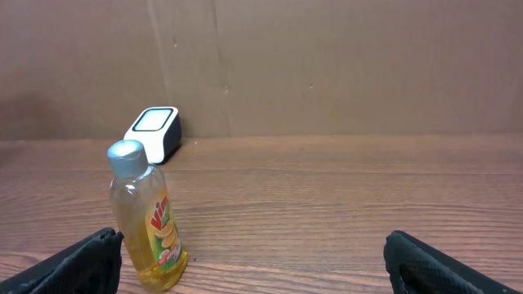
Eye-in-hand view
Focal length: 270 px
[request] Sideways move to line up with the bottle located at (140, 203), please. Answer in a sentence.
[reply] In the left-right direction, the bottle located at (140, 203) is displaced from the claw by 11.1 centimetres to the left.
[request] Measured only along the gripper's pointing direction, how far away from the fingertips is the bottle located at (140, 203)? Answer in a sentence.
[reply] In the gripper's forward direction, the gap from the tips to the bottle located at (140, 203) measures 12.9 centimetres.
